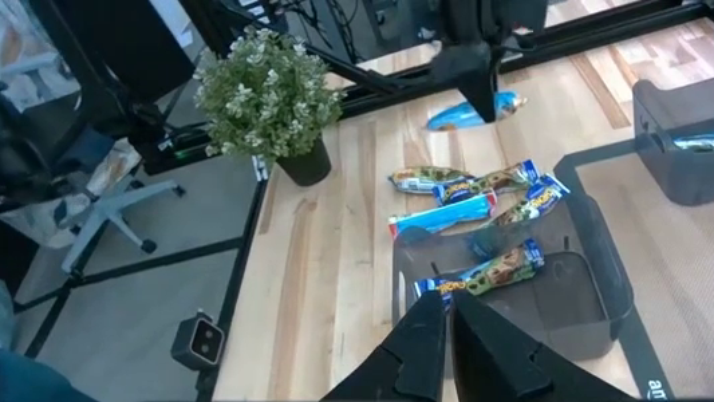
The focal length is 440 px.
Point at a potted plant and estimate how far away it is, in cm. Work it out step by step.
Location: (268, 102)
Opposite edges: (197, 78), (329, 122)
Apparent span = sqrt((329 - 197)^2 + (122 - 78)^2) = 139 px
Physical span: about 17.4 cm
Distance from the camera = focal length * physical span / apparent span = 440 * 17.4 / 139 = 55.1 cm
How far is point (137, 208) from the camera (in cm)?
235.9
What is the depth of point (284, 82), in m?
0.525
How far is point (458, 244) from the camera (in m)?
0.488
